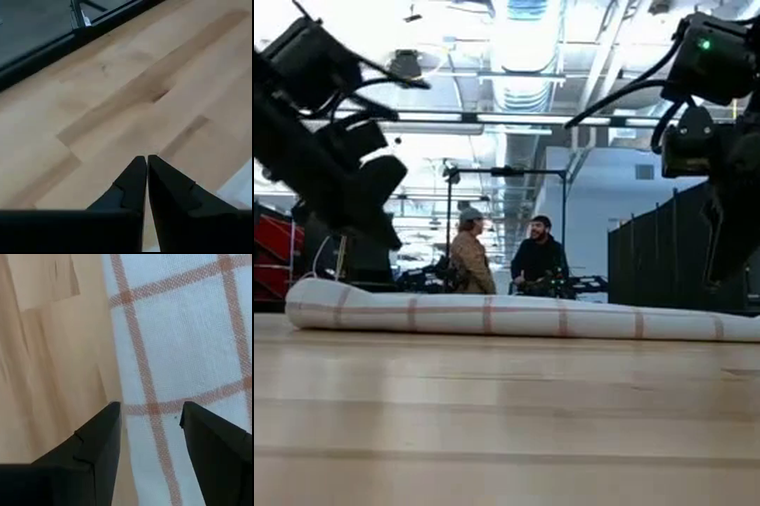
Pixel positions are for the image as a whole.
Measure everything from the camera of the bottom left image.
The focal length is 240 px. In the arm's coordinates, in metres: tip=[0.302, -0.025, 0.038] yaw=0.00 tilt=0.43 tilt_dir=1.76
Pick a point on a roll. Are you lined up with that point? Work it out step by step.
Roll: pixel (192, 334)
Going straight down, the gripper lands at: (153, 405)
Offset right in the picture ≈ 0.025 m
Offset up in the picture ≈ 0.046 m
Picture right, in the arm's axes = (cos(yaw), sin(yaw)) = (cos(0.00), sin(0.00)) = (1.000, 0.000)
Picture up, in the arm's axes = (-sin(yaw), cos(yaw)) = (0.000, 1.000)
Move = offset right * picture right + offset up * picture up = 0.025 * (1.000, 0.000) + 0.046 * (0.000, 1.000) = (0.025, 0.046) m
Target = tip + move = (0.302, -0.025) + (0.025, 0.046) = (0.327, 0.021) m
Length of the move = sqrt(0.025^2 + 0.046^2) = 0.052 m
Lined up (within 0.02 m)? 0.052 >= 0.02, so no
